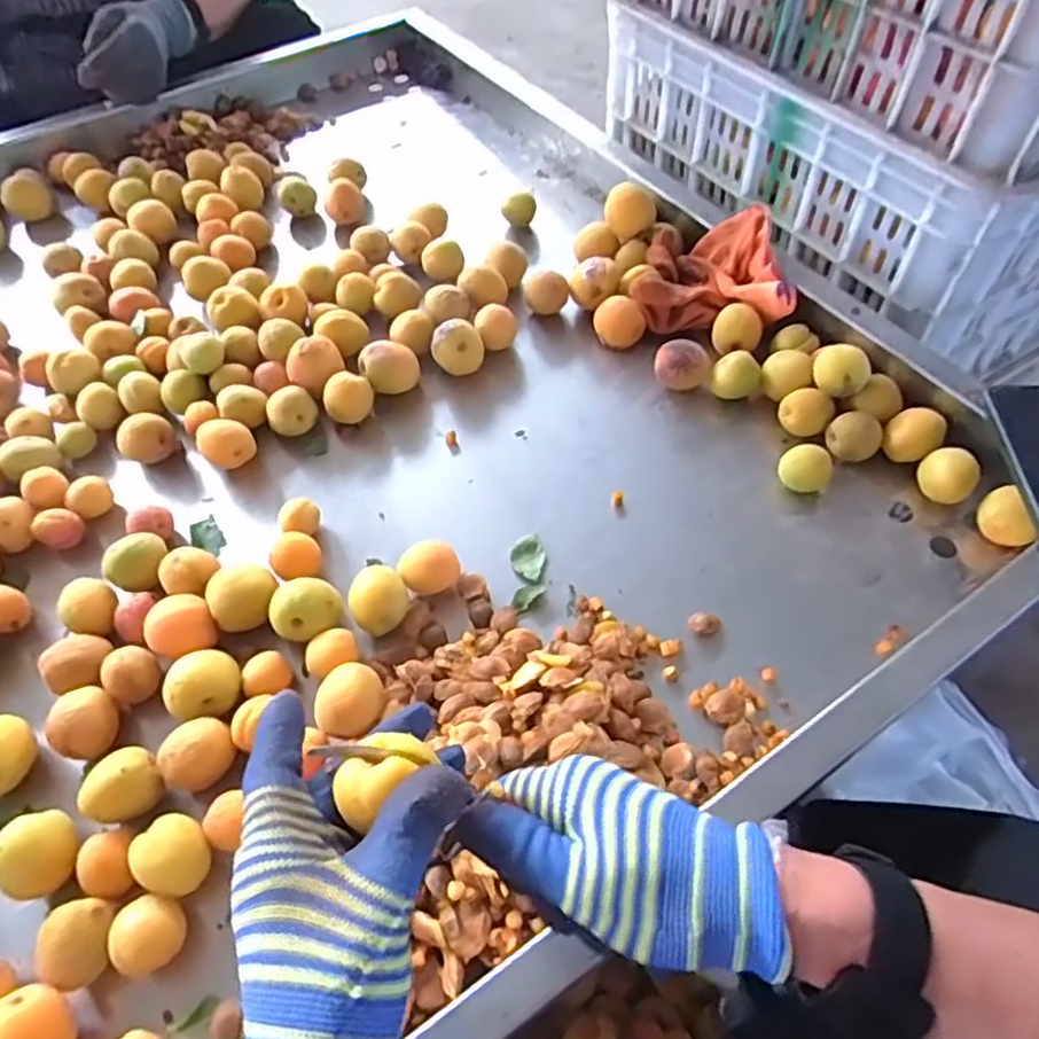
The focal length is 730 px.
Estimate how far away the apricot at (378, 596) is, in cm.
50.7
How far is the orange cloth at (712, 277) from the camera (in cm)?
66.5
